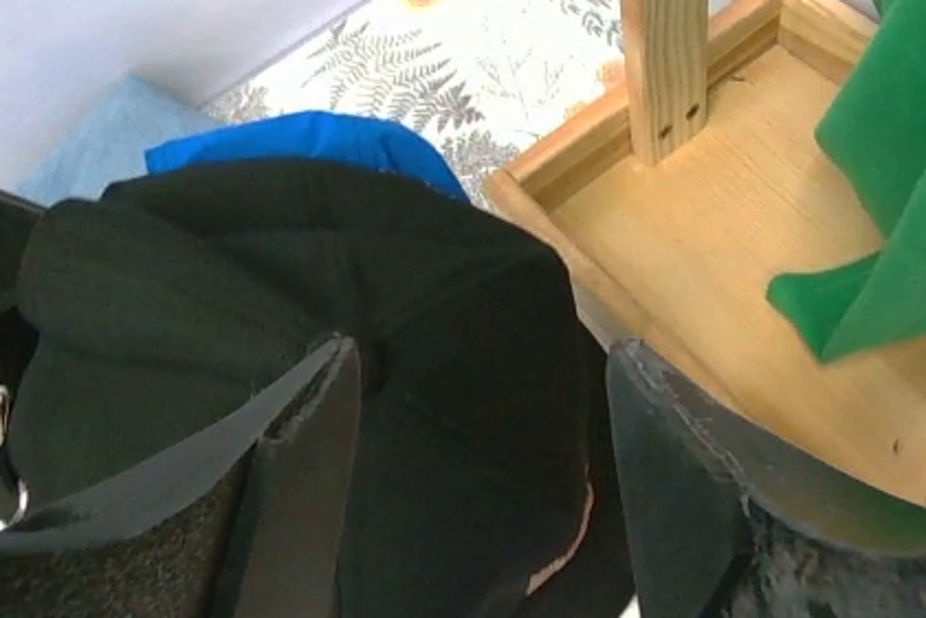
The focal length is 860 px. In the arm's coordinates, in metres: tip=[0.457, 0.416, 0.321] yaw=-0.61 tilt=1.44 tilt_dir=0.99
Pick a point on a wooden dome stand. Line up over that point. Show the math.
Wooden dome stand: pixel (687, 185)
Going straight down, the gripper lands at: (594, 596)
Offset right in the picture ~ 0.064 m
Offset up in the picture ~ 0.246 m
Picture right, in the arm's axes = (cos(yaw), sin(yaw)) = (cos(-0.61), sin(-0.61)) = (0.820, -0.573)
Picture up, in the arm's axes = (-sin(yaw), cos(yaw)) = (0.573, 0.820)
Move = offset right * picture right + offset up * picture up = 0.064 * (0.820, -0.573) + 0.246 * (0.573, 0.820) = (0.193, 0.165) m
Goal = tip + move = (0.457, 0.416) + (0.193, 0.165) = (0.650, 0.581) m
Length of the move = sqrt(0.193**2 + 0.165**2) = 0.254 m
Already lined up (within 0.02 m)? 0.254 >= 0.02, so no
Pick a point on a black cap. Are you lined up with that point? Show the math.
Black cap: pixel (174, 293)
Going straight down, the gripper lands at: (594, 596)
Offset right in the picture ~ -0.098 m
Offset up in the picture ~ 0.053 m
Picture right, in the arm's axes = (cos(yaw), sin(yaw)) = (cos(-0.61), sin(-0.61)) = (0.820, -0.573)
Picture up, in the arm's axes = (-sin(yaw), cos(yaw)) = (0.573, 0.820)
Move = offset right * picture right + offset up * picture up = -0.098 * (0.820, -0.573) + 0.053 * (0.573, 0.820) = (-0.050, 0.100) m
Goal = tip + move = (0.457, 0.416) + (-0.050, 0.100) = (0.407, 0.516) m
Length of the move = sqrt((-0.050)**2 + 0.100**2) = 0.112 m
Lined up (within 0.02 m)? 0.112 >= 0.02, so no
